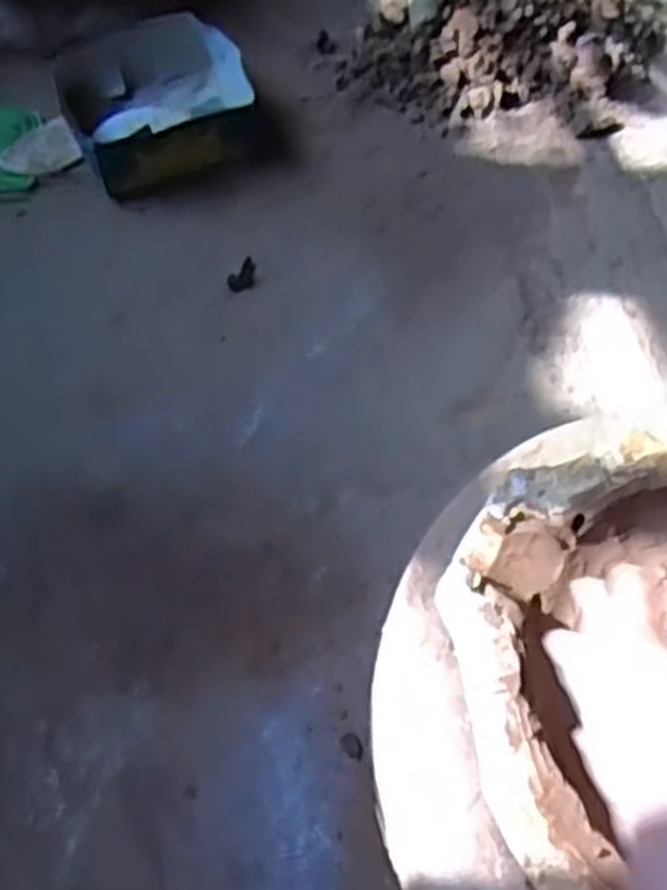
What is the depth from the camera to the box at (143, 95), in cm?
110.8
